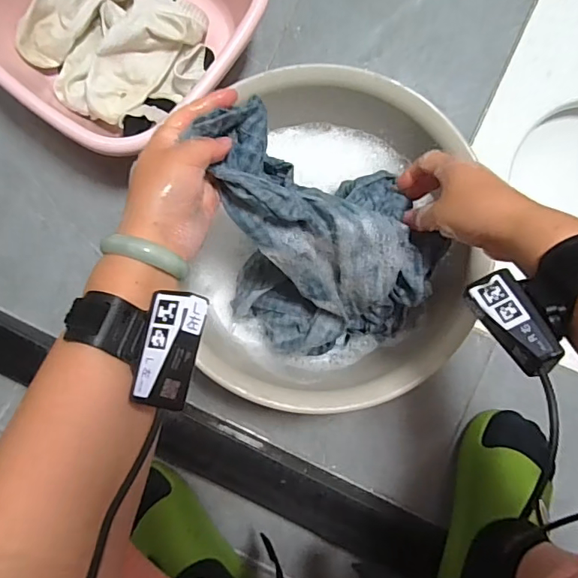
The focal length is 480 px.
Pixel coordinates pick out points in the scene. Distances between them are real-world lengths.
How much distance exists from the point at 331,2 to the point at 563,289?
19.21 inches

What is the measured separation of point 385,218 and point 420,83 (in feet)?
0.876

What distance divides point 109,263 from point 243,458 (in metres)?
0.329

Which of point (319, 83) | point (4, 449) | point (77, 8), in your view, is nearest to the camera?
point (4, 449)

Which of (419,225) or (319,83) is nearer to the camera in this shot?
(419,225)

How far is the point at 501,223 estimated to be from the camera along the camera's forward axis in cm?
36.6

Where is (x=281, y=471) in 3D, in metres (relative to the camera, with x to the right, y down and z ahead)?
(-0.013, 0.207, 0.570)

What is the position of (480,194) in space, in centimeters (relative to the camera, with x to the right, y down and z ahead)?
(14.2, -7.3, 38.3)

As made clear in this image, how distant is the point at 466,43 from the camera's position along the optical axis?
2.051 feet

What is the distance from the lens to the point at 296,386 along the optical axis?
0.513 metres

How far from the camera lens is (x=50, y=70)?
23.12 inches

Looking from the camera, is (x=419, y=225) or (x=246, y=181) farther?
(x=419, y=225)

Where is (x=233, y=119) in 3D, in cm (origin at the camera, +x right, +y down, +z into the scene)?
(-4.5, -13.4, 36.8)

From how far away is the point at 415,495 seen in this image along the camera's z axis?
0.614 meters

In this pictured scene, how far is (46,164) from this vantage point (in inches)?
23.38

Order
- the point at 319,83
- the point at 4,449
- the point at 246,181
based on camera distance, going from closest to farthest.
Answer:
the point at 4,449
the point at 246,181
the point at 319,83

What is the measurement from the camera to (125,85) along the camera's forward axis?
56.3cm

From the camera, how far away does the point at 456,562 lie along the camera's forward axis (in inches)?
22.06

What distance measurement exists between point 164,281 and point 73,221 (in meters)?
0.352

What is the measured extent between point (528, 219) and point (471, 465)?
13.20 inches

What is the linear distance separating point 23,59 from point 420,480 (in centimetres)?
71.5

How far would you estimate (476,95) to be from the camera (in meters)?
0.623
